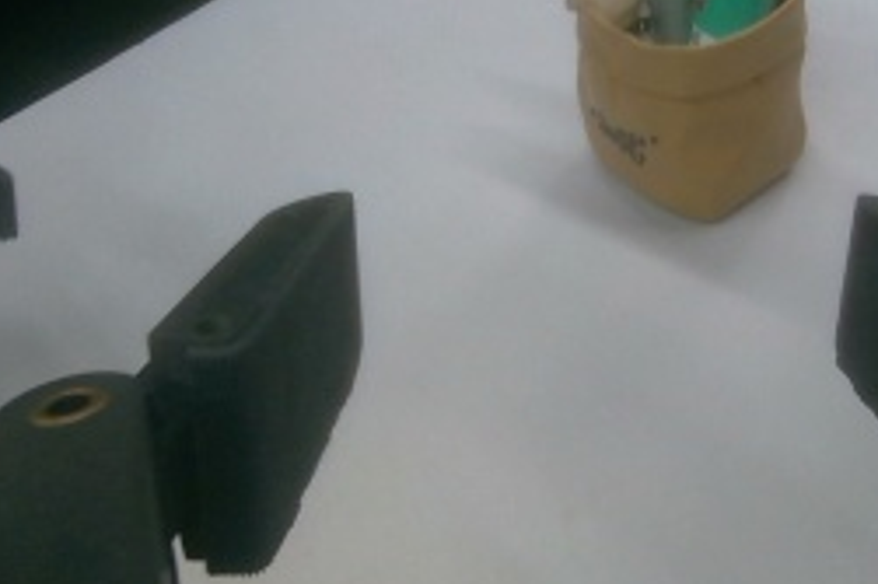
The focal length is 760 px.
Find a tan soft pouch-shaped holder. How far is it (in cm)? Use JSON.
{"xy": [694, 110], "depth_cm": 24.0}
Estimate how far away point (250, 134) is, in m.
0.384
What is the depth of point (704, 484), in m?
0.208
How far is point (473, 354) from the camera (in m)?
0.256
